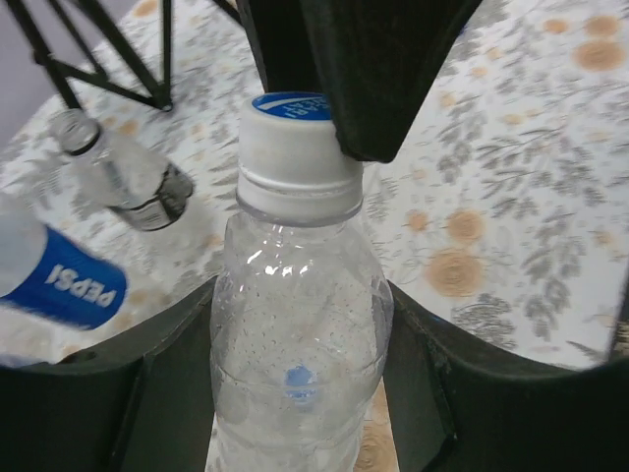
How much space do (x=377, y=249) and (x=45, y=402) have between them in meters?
0.294

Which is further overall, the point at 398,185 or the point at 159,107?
the point at 159,107

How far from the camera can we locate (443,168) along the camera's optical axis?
346 mm

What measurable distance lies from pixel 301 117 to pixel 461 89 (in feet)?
1.173

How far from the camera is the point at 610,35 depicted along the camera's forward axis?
36.7 cm

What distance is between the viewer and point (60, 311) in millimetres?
246

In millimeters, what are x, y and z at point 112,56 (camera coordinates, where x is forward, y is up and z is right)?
(552, 265, -281)

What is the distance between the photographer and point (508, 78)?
0.373 metres

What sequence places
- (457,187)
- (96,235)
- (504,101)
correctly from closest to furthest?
(457,187) < (504,101) < (96,235)

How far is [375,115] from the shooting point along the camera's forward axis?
0.075m

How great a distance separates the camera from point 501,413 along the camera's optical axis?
0.052 m

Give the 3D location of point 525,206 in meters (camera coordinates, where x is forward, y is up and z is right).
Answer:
(0.312, 0.027, 0.178)

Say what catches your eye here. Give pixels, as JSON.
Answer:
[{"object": "clear bottle", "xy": [295, 334]}]

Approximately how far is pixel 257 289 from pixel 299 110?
4.5cm

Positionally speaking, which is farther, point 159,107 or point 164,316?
point 159,107

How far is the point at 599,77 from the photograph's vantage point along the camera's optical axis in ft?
1.149

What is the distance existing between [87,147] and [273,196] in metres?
0.222

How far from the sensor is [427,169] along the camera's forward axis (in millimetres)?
349
